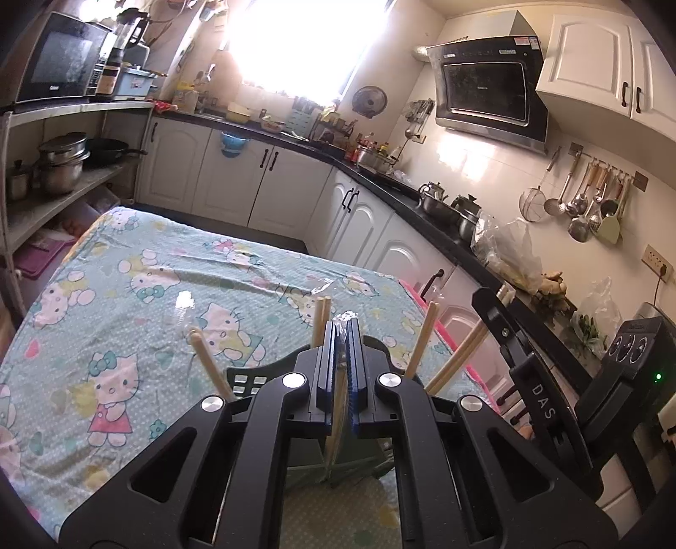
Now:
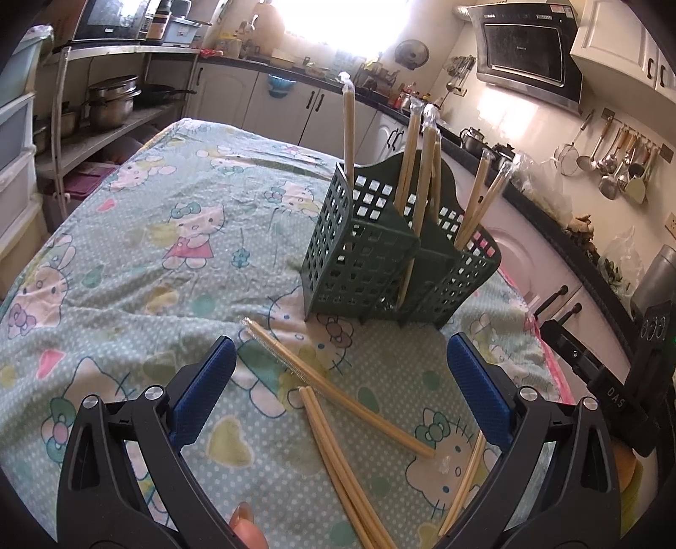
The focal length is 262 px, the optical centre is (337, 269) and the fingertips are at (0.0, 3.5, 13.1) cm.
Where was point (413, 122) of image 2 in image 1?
[323, 304]
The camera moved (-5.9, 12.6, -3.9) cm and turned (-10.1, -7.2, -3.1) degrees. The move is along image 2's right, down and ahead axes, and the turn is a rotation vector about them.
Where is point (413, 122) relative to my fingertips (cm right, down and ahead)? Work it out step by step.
In image 1: (323, 304)
Lens distortion: too large to triangulate
Depth: about 19.6 cm
Right of the camera: about 6.7 cm
Down from the camera: about -12.9 cm
From the fingertips = (right, down, depth) - fingertips = (6.7, -12.9, 19.6) - (0.0, 3.5, 13.1) = (6.7, -16.4, 6.5) cm
Between the fingers? no
